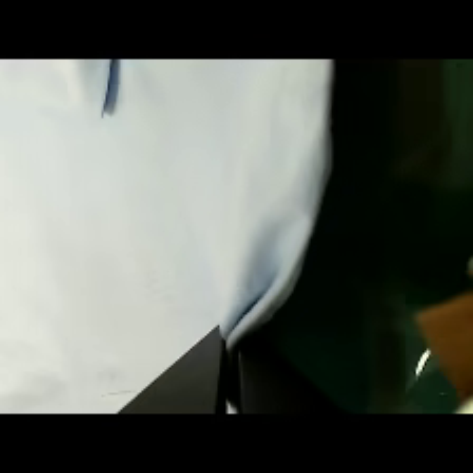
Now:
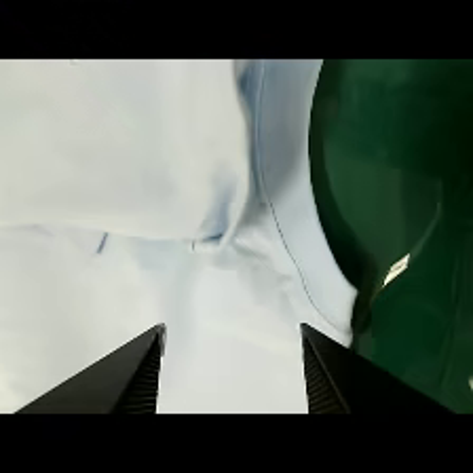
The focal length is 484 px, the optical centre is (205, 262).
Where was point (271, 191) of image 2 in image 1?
moved
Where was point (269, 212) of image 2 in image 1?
moved
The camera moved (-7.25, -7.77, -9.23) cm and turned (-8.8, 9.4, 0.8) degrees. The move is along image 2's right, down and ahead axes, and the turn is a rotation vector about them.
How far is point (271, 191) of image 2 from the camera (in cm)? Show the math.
Match in image 1: it moved, so can't triangulate
Depth ≈ 27.3 cm
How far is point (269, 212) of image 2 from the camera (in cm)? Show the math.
Match in image 1: it moved, so can't triangulate
Depth ≈ 28.1 cm
